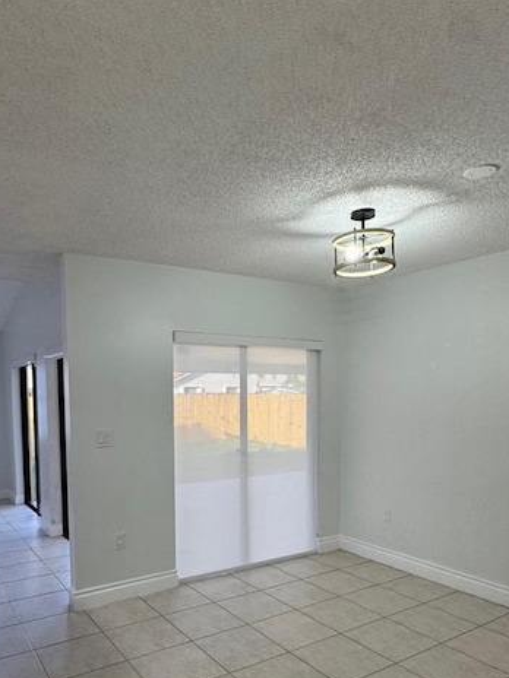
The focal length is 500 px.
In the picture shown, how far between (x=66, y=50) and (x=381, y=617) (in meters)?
3.46

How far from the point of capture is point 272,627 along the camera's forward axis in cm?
301

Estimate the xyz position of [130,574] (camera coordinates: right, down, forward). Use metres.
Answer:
(-0.94, 1.80, 3.48)

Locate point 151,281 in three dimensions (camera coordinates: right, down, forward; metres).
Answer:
(-0.79, -0.39, 3.86)

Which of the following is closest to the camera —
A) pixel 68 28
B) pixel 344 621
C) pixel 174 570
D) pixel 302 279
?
pixel 68 28

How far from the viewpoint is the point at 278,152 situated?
2244 millimetres

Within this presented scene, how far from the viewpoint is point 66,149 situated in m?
2.17

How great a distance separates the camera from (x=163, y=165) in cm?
233

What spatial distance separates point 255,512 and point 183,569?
2.67 feet

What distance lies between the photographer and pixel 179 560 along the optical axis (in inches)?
149

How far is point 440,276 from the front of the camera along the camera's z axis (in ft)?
13.7

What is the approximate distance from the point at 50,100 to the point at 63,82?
12 cm

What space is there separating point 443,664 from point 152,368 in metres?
2.71

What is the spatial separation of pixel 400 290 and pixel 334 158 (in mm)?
2381

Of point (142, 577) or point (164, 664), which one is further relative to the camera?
point (142, 577)

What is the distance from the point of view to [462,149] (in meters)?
2.29

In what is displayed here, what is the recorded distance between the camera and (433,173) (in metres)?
2.49

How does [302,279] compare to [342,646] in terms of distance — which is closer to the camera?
[342,646]

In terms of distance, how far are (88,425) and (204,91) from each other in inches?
93.9

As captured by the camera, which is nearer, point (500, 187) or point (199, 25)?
point (199, 25)

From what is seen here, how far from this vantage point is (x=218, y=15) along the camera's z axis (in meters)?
1.48

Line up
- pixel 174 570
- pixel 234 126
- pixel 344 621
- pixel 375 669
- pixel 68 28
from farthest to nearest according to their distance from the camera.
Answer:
pixel 174 570
pixel 344 621
pixel 375 669
pixel 234 126
pixel 68 28

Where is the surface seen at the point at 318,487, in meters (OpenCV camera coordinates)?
(0.60, 1.44, 4.63)
